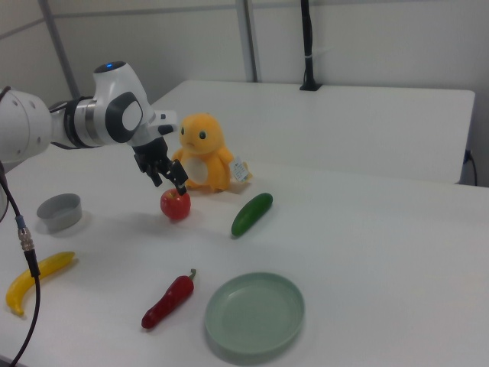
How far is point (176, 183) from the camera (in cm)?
110.9
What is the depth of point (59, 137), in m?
0.92
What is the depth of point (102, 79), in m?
0.93
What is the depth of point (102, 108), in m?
0.90
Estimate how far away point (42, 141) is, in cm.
71.5
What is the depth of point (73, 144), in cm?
95.0
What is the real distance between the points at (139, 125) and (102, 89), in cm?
11.8
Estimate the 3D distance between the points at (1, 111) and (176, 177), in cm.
48.1
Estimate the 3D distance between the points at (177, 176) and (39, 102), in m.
0.41
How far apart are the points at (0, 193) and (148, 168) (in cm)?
55.9
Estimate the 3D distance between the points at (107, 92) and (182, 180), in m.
0.28
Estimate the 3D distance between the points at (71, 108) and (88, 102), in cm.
3.7
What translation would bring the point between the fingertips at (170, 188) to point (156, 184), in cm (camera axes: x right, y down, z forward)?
-4.0, -1.0, 1.7
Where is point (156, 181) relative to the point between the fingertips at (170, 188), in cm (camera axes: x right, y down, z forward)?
-4.0, -1.7, 1.5
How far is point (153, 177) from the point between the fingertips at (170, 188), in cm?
5.4
